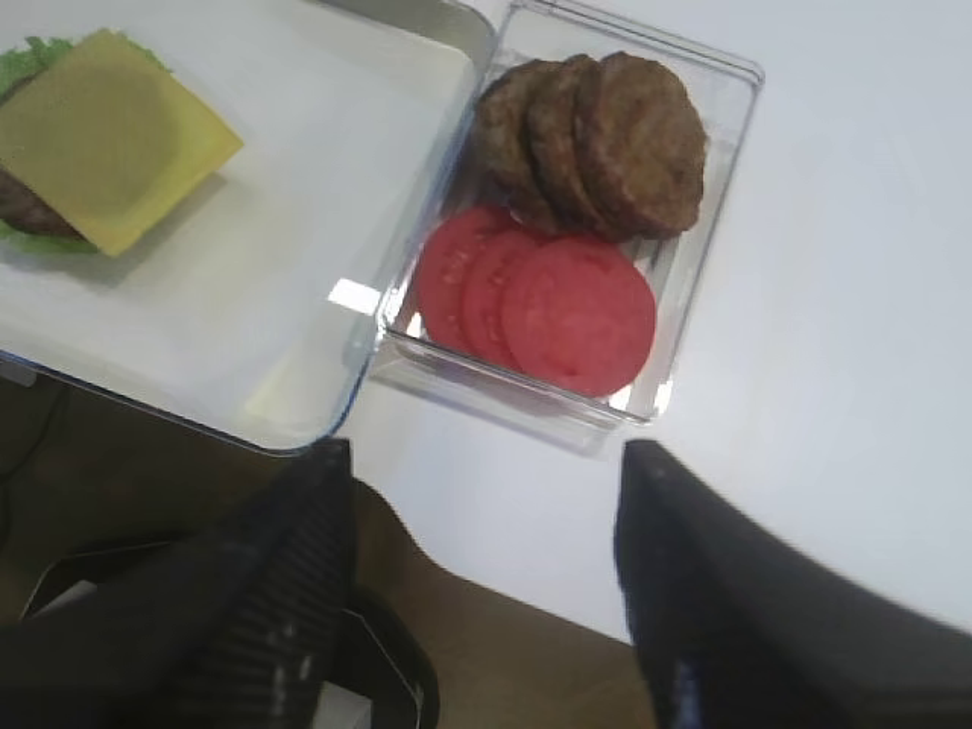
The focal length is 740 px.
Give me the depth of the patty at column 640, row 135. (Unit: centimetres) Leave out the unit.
36.2
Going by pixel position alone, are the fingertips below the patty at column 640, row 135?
yes
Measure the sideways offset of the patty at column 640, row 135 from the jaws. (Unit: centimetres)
right 7.5
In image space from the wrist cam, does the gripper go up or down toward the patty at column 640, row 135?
up
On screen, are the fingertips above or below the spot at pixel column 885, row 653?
above
